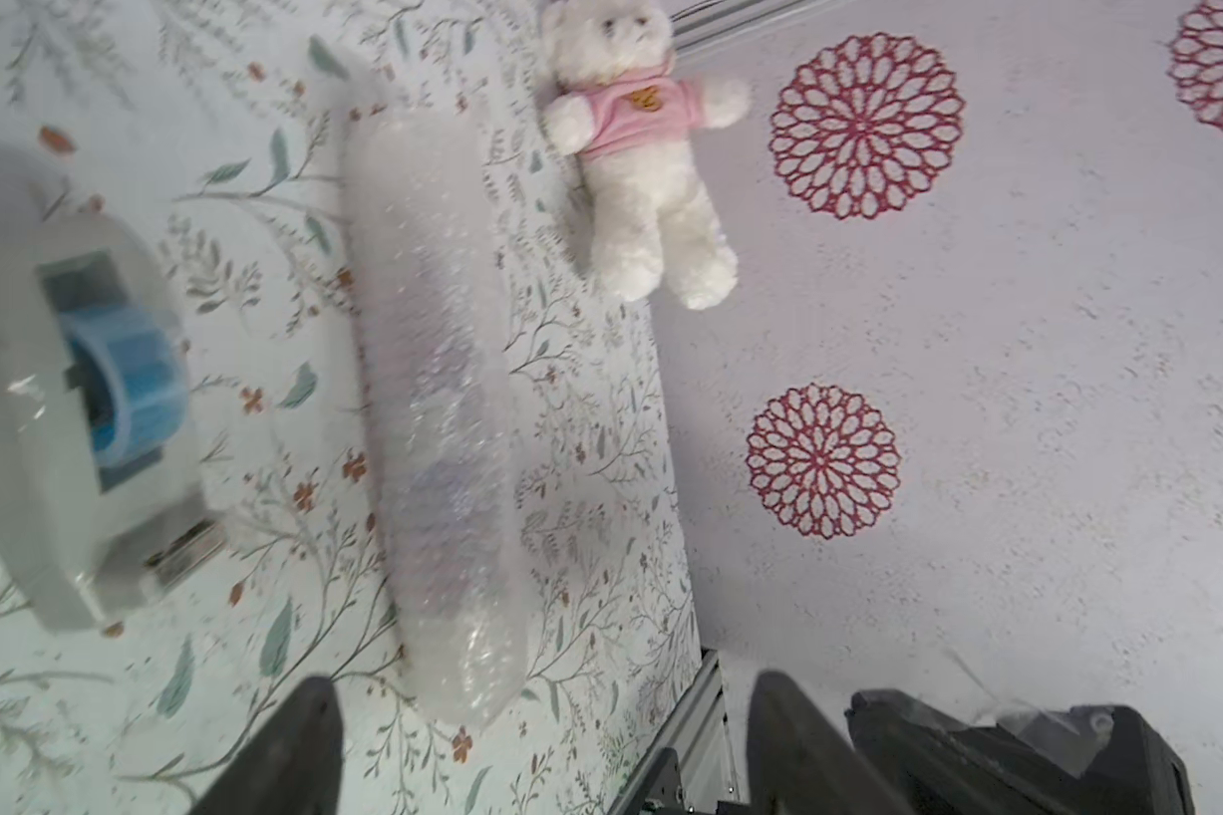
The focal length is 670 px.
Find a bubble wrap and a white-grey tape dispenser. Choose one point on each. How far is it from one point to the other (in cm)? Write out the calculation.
Bubble wrap: at (437, 409), depth ~ 32.1 cm
White-grey tape dispenser: at (59, 398), depth ~ 17.9 cm
Offset across the image ~ 7.8 cm
Depth offset = 32.1 - 17.9 = 14.2 cm
Total distance = sqrt(offset across the image**2 + depth offset**2) = sqrt(7.8**2 + 14.2**2) = 16.2 cm
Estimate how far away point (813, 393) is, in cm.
81.5
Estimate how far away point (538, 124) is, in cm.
58.3
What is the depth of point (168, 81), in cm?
26.8
